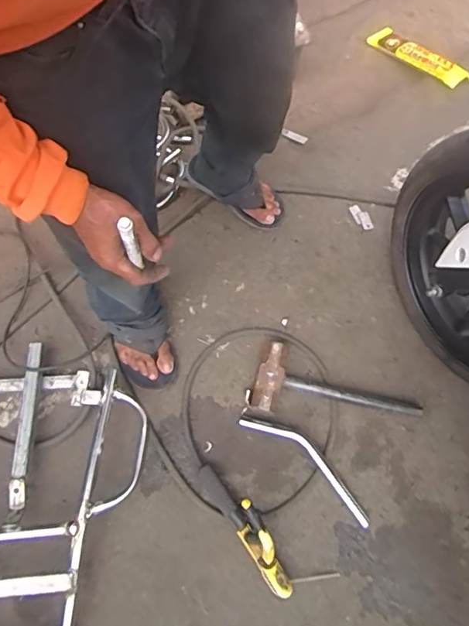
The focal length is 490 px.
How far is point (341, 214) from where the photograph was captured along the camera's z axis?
1156 mm

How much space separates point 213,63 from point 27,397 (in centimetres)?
68.2

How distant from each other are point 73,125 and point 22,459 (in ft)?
2.004

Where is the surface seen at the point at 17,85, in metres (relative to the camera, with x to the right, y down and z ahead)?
(-0.205, -0.215, 0.455)

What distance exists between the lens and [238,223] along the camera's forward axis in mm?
1131

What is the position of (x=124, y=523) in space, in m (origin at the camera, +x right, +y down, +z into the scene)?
(-0.196, 0.375, 0.883)

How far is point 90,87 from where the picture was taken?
1.617 ft

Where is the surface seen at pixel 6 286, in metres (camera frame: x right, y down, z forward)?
(-0.521, -0.061, 1.114)

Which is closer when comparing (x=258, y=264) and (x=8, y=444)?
(x=8, y=444)

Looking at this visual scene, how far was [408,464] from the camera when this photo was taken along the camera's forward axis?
3.120ft

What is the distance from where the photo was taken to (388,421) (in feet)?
3.215

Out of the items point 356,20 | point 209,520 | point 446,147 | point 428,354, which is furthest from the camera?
point 356,20

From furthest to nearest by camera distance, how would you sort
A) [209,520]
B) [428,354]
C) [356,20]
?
[356,20] → [428,354] → [209,520]

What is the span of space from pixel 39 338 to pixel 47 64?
2.200 feet

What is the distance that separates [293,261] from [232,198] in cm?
19.9

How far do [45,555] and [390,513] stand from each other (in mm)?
615

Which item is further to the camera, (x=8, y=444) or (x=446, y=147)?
(x=8, y=444)

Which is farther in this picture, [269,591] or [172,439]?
[172,439]

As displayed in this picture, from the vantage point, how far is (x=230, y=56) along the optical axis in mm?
584

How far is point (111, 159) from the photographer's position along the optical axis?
56.2 centimetres

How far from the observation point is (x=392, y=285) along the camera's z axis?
1.087 metres

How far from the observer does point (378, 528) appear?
2.983 ft

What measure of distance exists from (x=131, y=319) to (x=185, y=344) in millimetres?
139
